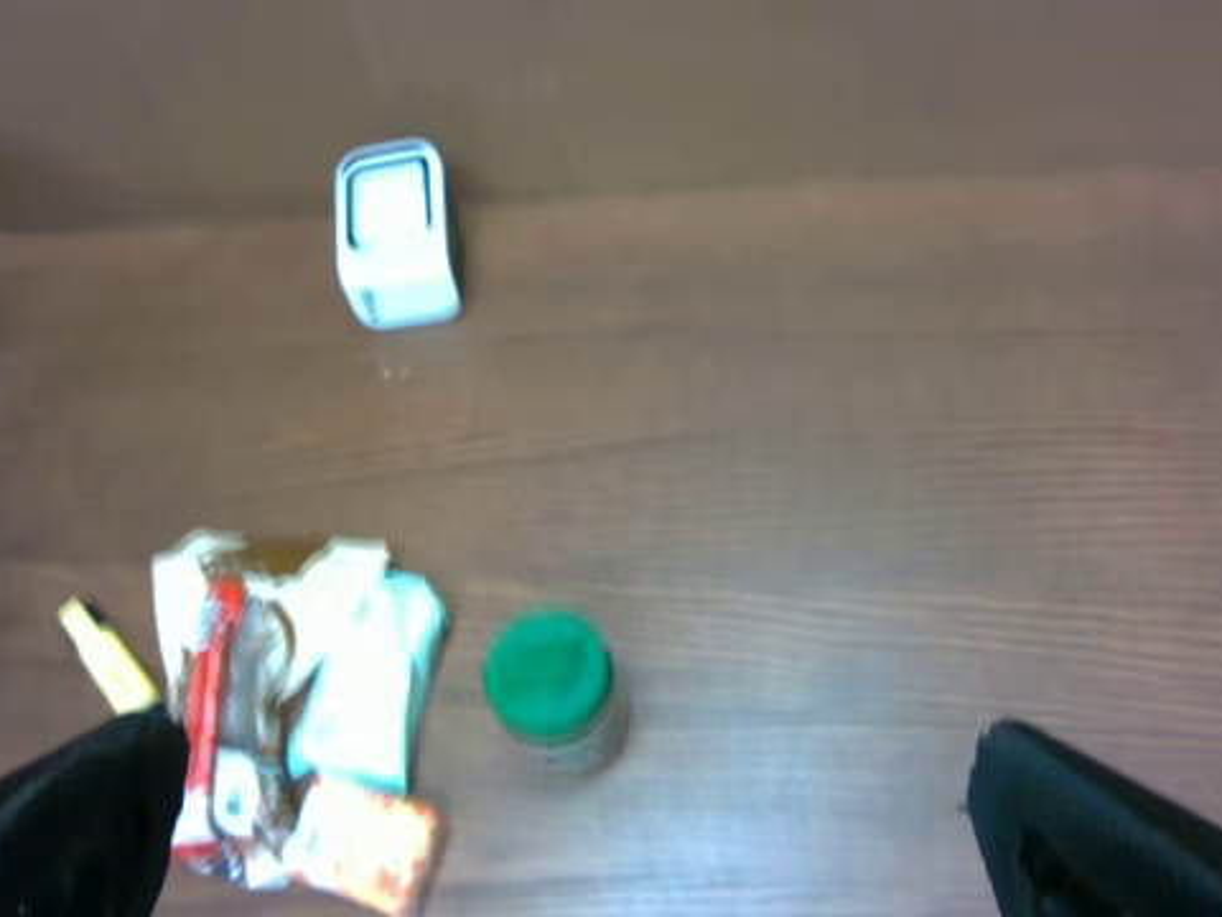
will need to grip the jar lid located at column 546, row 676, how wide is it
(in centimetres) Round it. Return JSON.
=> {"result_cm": 7}
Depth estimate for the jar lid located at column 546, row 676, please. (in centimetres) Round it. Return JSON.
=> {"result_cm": 42}
